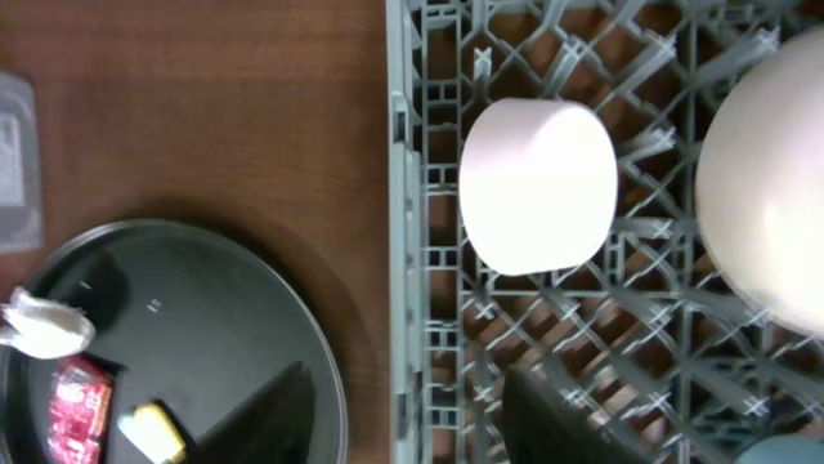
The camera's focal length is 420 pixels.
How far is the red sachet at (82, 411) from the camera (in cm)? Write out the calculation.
Physical size ≈ 5.3 cm
Opposite edges: (51, 406), (107, 415)
Size in pixels = √((107 − 51)² + (415 − 406)²) = 57 px
Depth = focal length × physical size / size in pixels = 420 × 5.3 / 57 = 39.1 cm
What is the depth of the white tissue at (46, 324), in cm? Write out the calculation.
Physical size ≈ 5.6 cm
Opposite edges: (35, 356), (55, 302)
Size in pixels = √((55 − 35)² + (356 − 302)²) = 58 px
Depth = focal length × physical size / size in pixels = 420 × 5.6 / 58 = 40.6 cm
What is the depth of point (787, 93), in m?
0.231
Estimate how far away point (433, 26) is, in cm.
34.2
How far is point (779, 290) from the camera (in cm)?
24.3
